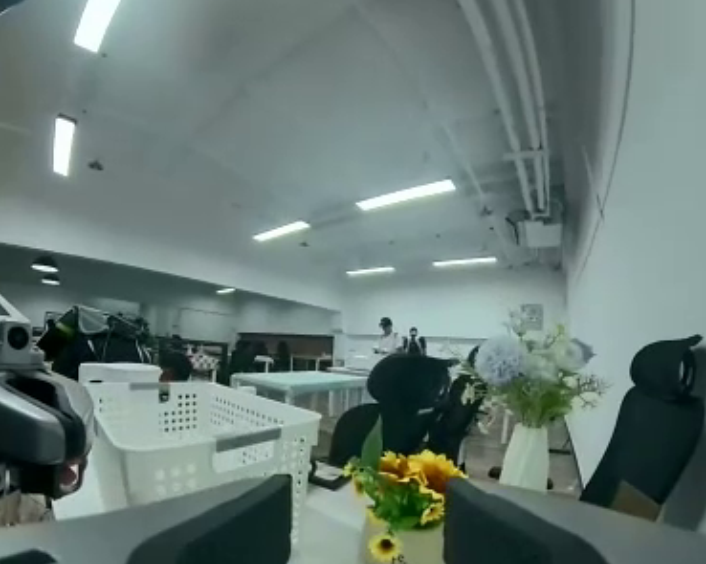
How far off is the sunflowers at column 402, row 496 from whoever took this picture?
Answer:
0.293 metres
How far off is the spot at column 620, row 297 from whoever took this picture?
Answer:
1.385 metres
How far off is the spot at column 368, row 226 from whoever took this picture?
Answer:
5.803 metres
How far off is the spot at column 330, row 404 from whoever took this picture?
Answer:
4.408 metres
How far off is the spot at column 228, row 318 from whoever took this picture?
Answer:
6.003 metres
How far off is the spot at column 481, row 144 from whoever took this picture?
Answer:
3.337 metres
